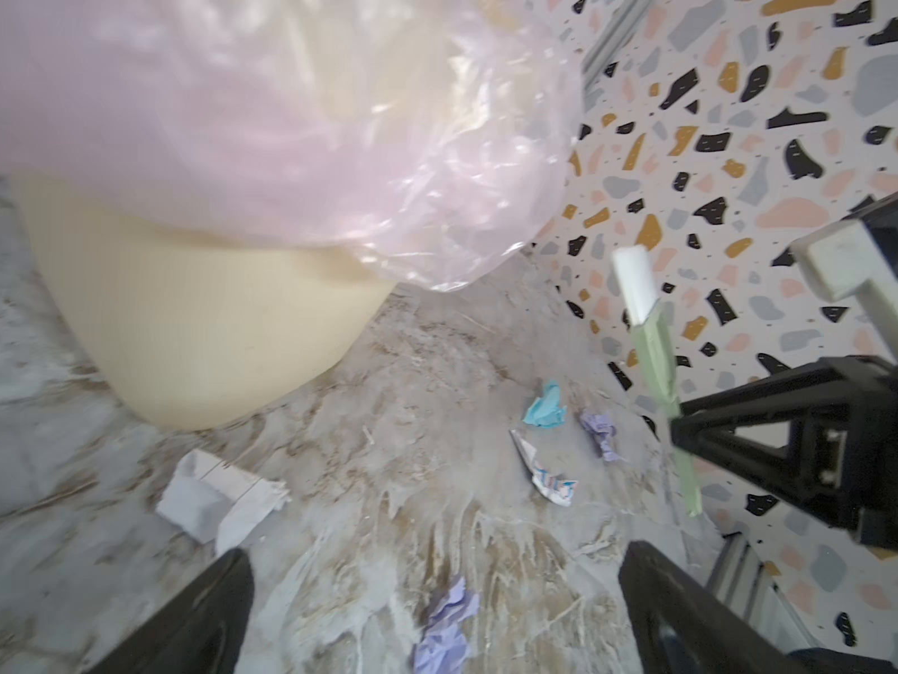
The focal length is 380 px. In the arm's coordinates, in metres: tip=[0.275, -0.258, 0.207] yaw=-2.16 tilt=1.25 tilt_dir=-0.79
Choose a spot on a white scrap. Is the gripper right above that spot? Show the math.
White scrap: pixel (219, 499)
Spot straight below the gripper: (253, 657)
Offset right in the picture: about -0.045 m
Offset up in the picture: about 0.069 m
Picture right, in the arm's axes = (cos(yaw), sin(yaw)) = (cos(-2.16), sin(-2.16)) = (-0.556, -0.831)
Picture up, in the arm's axes = (-sin(yaw), cos(yaw)) = (0.831, -0.556)
Move = offset right * picture right + offset up * picture up = -0.045 * (-0.556, -0.831) + 0.069 * (0.831, -0.556) = (0.082, -0.001) m
Goal = tip + move = (0.275, -0.258) + (0.082, -0.001) = (0.357, -0.259) m
Length of the move = sqrt(0.082^2 + (-0.001)^2) = 0.082 m
Lined up (within 0.02 m)? 0.082 >= 0.02, so no
